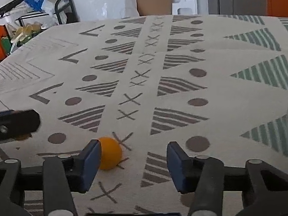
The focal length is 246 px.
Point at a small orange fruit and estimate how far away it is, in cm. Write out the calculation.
Pixel: (110, 152)
Opposite edges: (110, 137), (111, 169)
Size in pixels = sqrt((111 - 110)^2 + (169 - 137)^2) = 32 px
True size: about 2.5 cm
Depth = focal length * true size / size in pixels = 246 * 2.5 / 32 = 19.2 cm
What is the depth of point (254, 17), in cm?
35.4
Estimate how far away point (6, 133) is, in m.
0.135
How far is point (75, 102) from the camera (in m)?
0.251
